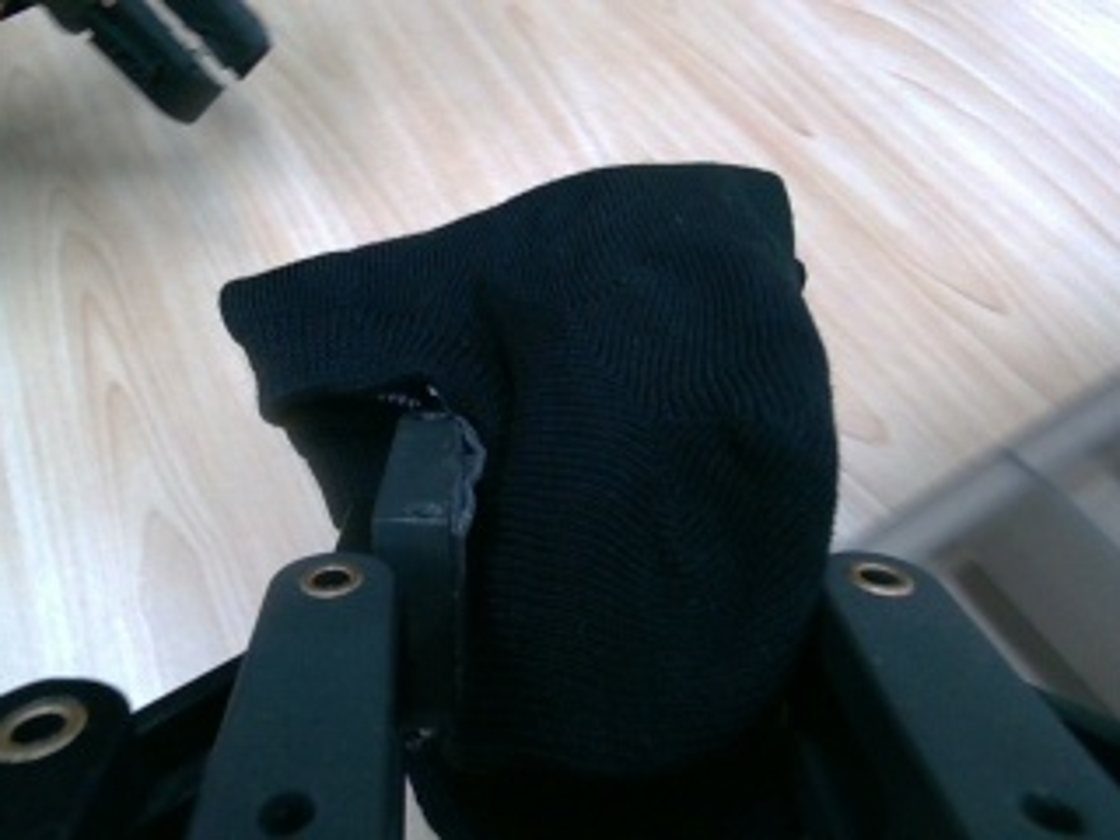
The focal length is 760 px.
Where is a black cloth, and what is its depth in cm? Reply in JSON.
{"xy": [596, 316], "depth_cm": 7.9}
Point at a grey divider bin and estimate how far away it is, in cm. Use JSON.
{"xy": [1079, 533], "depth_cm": 17.9}
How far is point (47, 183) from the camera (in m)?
0.34
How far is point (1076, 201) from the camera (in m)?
0.27
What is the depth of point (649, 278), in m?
0.08
